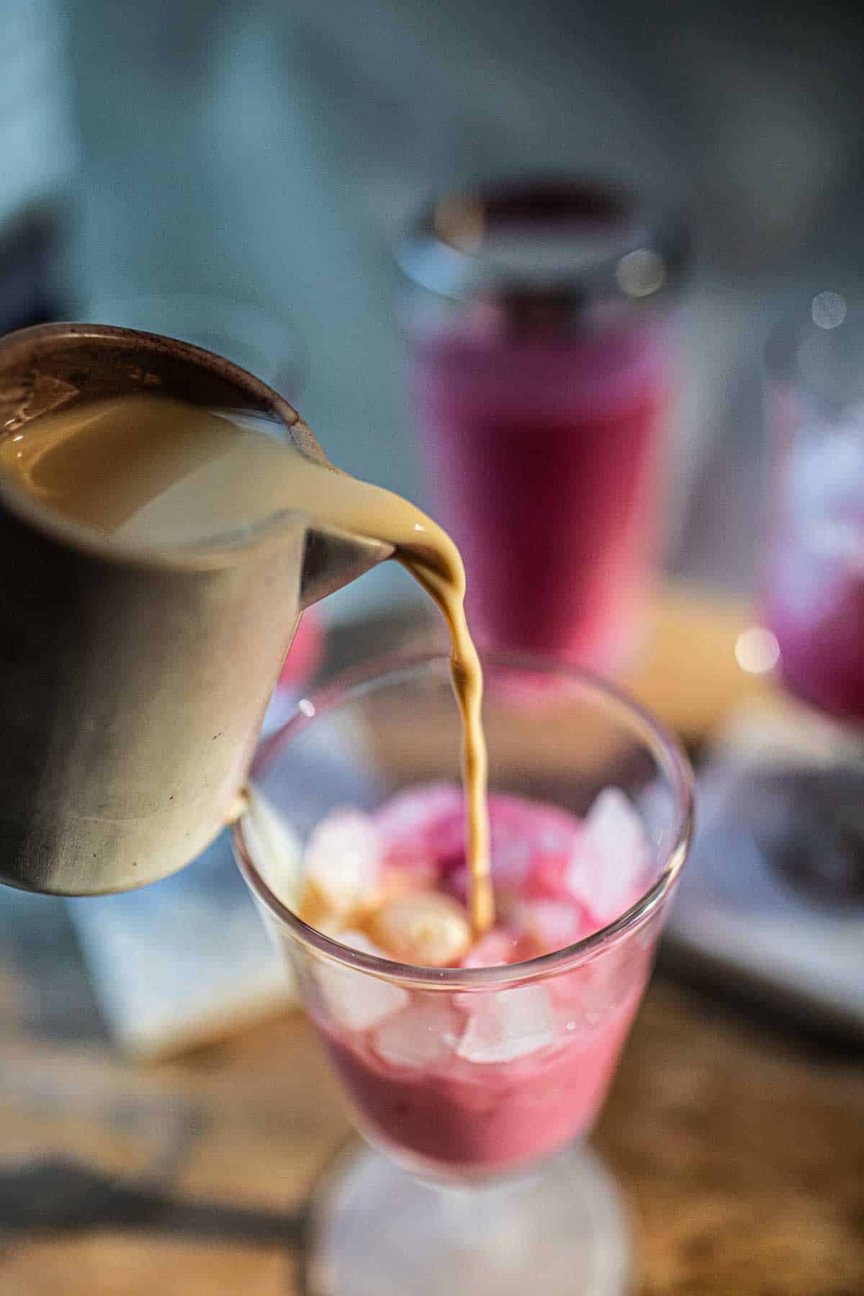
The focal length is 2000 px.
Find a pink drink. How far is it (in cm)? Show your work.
Location: (512, 1030)
Edge pixels: (430, 1171), (605, 793)
Apparent size = sqrt((605 - 430)^2 + (1171 - 793)^2) = 417 px
Actual size: about 7.9 cm
Depth = focal length * actual size / apparent size = 2000 * 7.9 / 417 = 37.9 cm
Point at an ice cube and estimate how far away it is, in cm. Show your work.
Location: (609, 858)
Edge pixels: (601, 924), (618, 788)
Apparent size = sqrt((618 - 601)^2 + (924 - 788)^2) = 137 px
Actual size: about 2.7 cm
Depth = focal length * actual size / apparent size = 2000 * 2.7 / 137 = 39.4 cm
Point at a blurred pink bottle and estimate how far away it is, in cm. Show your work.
Location: (546, 408)
Edge pixels: (534, 187), (561, 654)
Apparent size = sqrt((561 - 534)^2 + (654 - 187)^2) = 468 px
Actual size: about 12.3 cm
Depth = focal length * actual size / apparent size = 2000 * 12.3 / 468 = 52.6 cm
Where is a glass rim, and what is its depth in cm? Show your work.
Location: (495, 973)
Edge pixels: (235, 842), (693, 810)
Apparent size = sqrt((693 - 235)^2 + (842 - 810)^2) = 459 px
Actual size: about 8.4 cm
Depth = focal length * actual size / apparent size = 2000 * 8.4 / 459 = 36.6 cm
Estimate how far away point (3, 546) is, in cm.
30.1
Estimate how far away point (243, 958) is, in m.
0.479
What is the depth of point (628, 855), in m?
0.394
